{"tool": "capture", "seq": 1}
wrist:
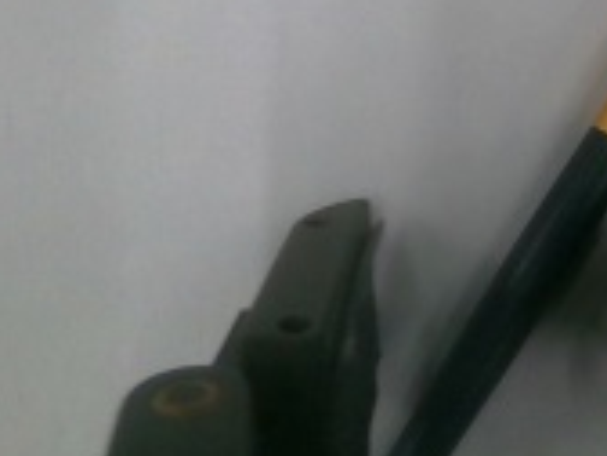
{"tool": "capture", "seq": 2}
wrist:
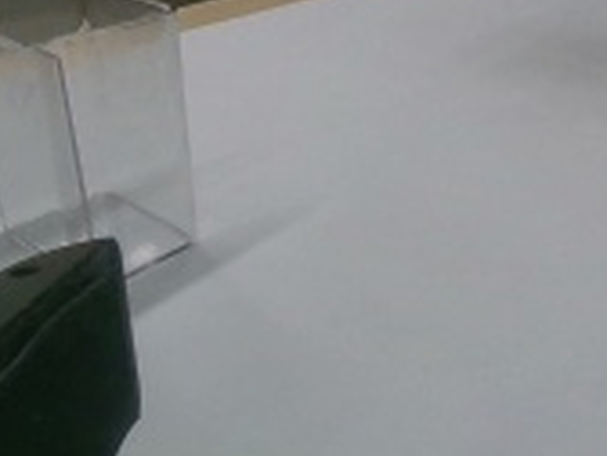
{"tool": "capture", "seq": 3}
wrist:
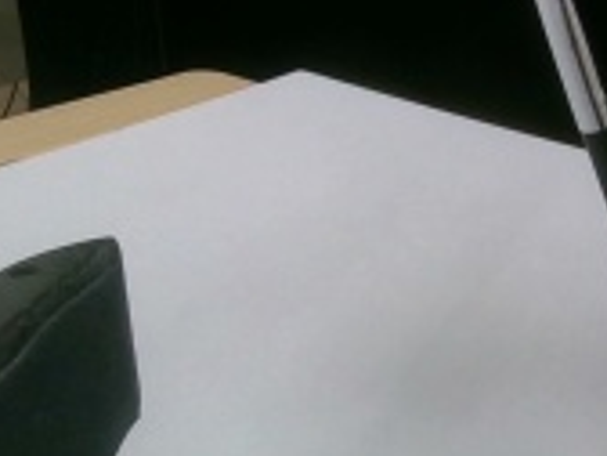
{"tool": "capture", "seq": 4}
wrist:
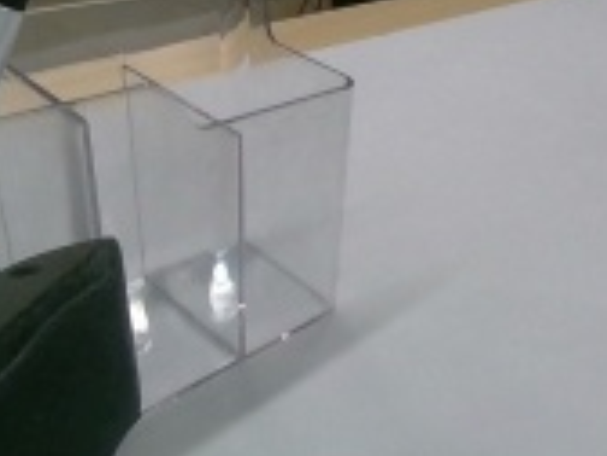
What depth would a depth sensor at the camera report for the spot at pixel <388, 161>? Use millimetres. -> 373 mm.
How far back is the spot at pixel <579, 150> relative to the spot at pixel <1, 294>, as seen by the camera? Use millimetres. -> 310 mm behind.
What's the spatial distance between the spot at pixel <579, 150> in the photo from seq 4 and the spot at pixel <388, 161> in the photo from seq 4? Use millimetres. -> It's about 105 mm.
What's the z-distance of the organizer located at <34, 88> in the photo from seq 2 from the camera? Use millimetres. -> It's about 227 mm away.
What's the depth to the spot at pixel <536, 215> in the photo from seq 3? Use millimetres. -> That's 444 mm.
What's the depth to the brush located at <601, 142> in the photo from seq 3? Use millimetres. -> It's 149 mm away.
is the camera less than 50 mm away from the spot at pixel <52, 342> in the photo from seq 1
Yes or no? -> No.
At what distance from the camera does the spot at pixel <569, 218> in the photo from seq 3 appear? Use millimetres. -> 441 mm or so.
